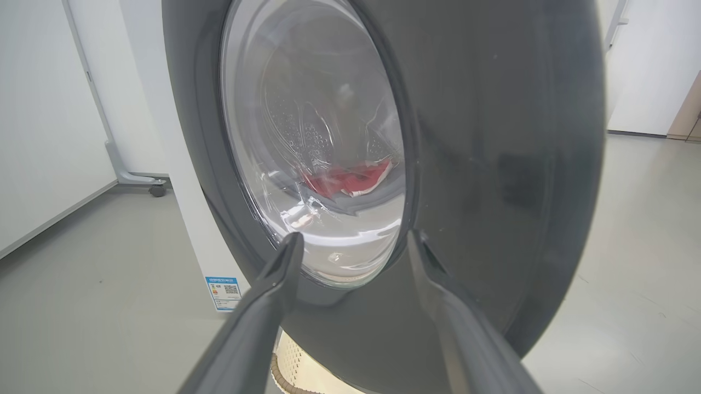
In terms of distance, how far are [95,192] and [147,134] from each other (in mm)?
257

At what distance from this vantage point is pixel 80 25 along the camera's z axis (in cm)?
69.5

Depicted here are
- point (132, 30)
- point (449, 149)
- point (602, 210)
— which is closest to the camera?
point (449, 149)

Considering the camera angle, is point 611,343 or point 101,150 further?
point 101,150

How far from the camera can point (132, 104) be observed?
80.6cm

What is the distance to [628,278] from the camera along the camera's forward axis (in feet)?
2.389

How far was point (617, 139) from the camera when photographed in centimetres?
204.0

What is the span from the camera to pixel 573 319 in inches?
23.77

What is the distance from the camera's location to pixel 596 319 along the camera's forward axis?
607 mm

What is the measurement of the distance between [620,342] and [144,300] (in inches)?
41.58

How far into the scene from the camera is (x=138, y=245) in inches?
30.04

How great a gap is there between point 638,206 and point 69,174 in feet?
6.870

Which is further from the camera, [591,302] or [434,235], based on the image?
[591,302]

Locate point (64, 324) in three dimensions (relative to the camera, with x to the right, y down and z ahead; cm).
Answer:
(-60.8, 28.0, 53.4)

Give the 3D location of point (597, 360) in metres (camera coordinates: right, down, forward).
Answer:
(0.493, 0.338, 0.518)

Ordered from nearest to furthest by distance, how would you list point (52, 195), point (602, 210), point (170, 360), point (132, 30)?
point (132, 30), point (170, 360), point (52, 195), point (602, 210)

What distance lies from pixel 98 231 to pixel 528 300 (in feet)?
3.661

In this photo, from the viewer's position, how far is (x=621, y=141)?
2.015m

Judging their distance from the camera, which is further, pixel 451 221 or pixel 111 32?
pixel 111 32

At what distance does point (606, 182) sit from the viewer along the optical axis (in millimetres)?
1311

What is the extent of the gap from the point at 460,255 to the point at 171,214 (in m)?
1.019

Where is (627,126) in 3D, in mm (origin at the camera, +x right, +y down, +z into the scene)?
(2286, -553, 2140)

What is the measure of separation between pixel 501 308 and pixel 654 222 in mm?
1407
